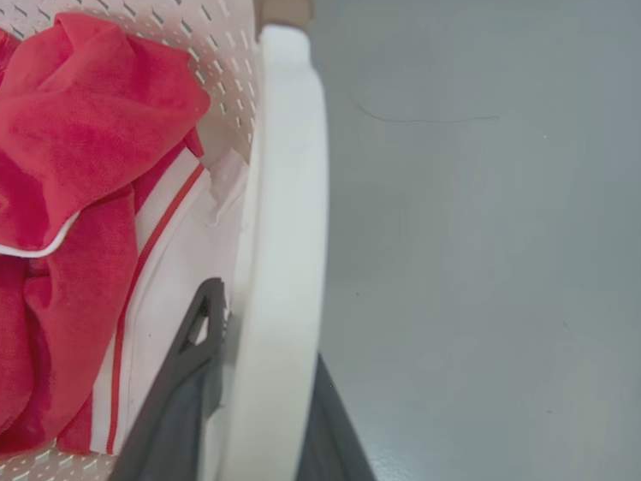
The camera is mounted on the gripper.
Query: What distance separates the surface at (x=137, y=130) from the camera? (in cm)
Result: 13.4 centimetres.
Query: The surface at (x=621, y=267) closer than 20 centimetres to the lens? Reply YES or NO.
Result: NO.
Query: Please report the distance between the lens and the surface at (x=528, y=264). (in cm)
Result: 25.0 centimetres.
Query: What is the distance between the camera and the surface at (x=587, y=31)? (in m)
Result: 0.269 metres.
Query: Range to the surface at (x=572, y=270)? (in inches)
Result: 9.9 inches.
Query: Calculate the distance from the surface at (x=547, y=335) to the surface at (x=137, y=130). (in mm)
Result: 228 millimetres.
